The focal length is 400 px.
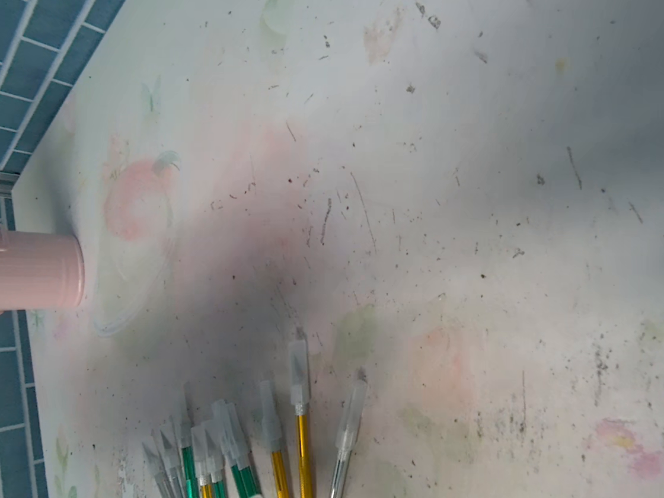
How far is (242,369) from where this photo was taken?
1.103ft

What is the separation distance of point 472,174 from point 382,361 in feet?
0.371

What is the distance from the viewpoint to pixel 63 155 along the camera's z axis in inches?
25.00

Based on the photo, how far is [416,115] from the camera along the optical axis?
0.747ft

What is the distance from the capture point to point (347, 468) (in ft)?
0.826

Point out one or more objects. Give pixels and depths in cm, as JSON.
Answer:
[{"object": "carving knives", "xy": [304, 476], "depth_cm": 27.1}]

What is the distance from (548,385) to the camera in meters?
0.166

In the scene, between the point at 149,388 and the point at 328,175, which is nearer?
the point at 328,175

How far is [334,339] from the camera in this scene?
26.5 centimetres

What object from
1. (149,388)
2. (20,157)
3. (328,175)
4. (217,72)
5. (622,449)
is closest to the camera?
(622,449)

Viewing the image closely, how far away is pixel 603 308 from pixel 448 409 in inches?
3.67

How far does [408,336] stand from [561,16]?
162 mm

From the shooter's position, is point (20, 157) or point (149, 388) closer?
point (149, 388)

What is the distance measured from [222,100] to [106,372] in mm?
352

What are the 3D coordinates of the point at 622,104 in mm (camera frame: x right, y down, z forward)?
(120, -56, 155)

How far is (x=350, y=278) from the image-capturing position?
0.842 feet

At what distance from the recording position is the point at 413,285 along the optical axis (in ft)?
0.731

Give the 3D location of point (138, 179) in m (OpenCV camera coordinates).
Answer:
(-0.193, -0.062, 0.472)
